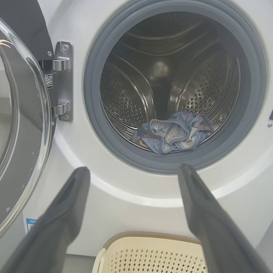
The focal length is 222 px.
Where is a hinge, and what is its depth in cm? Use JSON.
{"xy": [62, 81], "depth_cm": 38.7}
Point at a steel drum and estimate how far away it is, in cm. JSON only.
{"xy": [167, 72], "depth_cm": 72.8}
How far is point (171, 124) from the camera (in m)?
0.54
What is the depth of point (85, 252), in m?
0.58
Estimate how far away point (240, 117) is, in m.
0.43
